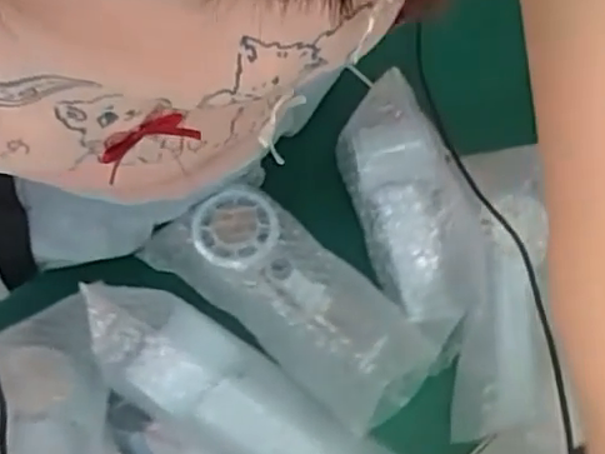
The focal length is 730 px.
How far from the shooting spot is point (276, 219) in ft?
1.63

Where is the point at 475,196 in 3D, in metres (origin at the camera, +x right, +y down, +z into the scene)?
(0.115, -0.020, 0.481)

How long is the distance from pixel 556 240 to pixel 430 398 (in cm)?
26.1

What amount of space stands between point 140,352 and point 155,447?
0.244 ft

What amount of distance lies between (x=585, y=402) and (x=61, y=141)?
22.1cm

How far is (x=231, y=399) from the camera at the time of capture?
43.0 centimetres

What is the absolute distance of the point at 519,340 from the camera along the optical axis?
18.22 inches

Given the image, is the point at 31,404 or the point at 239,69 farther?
the point at 31,404

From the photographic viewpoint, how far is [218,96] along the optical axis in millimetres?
257

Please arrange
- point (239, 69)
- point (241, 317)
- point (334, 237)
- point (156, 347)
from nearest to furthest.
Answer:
1. point (239, 69)
2. point (156, 347)
3. point (241, 317)
4. point (334, 237)

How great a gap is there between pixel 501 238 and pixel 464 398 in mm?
107

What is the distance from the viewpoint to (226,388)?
42.7 cm

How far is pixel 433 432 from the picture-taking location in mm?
494

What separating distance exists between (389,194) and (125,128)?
25.8 cm

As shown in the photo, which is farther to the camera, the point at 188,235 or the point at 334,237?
the point at 334,237

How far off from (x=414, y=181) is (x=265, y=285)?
0.12 metres

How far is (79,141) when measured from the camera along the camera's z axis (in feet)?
0.86

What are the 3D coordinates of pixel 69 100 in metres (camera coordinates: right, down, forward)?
(-0.076, -0.041, 0.241)

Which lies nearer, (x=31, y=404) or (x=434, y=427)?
(x=31, y=404)

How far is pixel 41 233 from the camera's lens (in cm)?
46.4

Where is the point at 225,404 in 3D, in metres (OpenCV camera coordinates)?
(-0.045, 0.104, 0.432)

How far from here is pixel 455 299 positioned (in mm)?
477

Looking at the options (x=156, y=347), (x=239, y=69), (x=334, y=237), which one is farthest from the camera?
(x=334, y=237)
